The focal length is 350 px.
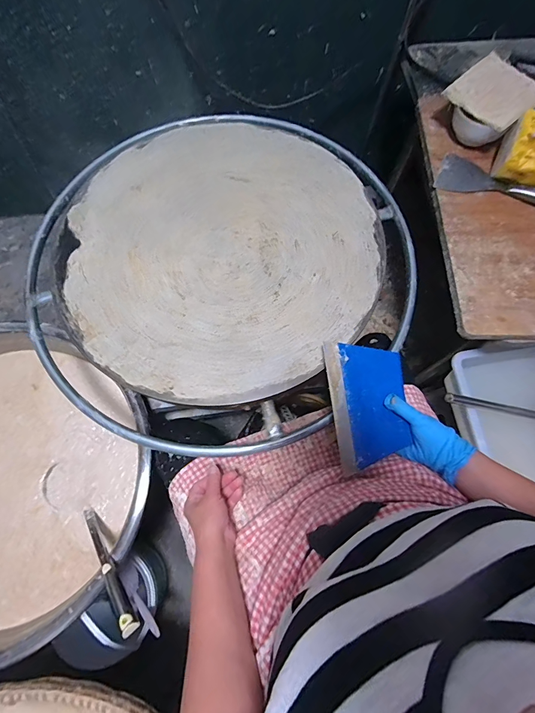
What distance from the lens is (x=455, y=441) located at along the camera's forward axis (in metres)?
0.499

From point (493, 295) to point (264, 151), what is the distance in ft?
1.658

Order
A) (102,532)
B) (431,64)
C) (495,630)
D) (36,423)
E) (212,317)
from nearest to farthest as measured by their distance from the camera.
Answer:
(495,630) < (212,317) < (102,532) < (36,423) < (431,64)

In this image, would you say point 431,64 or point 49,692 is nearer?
point 49,692

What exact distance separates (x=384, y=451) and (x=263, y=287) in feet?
1.063

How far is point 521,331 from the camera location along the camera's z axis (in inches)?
22.98

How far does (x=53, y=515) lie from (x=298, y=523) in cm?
52.1

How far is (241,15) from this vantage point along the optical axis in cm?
83.5

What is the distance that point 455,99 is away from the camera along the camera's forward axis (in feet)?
2.213

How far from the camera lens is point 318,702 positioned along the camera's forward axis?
22.1 centimetres

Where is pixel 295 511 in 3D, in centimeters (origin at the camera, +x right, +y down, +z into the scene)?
(4.2, 23.4, 52.5)

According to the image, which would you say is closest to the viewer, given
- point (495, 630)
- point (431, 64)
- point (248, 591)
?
point (495, 630)

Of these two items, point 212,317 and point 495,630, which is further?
point 212,317

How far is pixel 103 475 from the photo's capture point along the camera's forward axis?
2.340 feet

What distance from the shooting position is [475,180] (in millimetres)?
690

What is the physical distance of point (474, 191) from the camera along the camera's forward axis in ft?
2.267

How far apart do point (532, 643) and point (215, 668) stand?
30.6 centimetres

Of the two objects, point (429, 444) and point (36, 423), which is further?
point (36, 423)

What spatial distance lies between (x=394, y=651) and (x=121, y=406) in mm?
675

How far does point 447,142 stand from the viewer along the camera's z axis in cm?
72.0

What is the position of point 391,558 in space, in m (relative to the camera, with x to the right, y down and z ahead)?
(0.102, 0.166, 0.286)

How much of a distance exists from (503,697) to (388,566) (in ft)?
0.353

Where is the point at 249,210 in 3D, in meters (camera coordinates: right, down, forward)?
(-0.033, -0.269, 0.643)
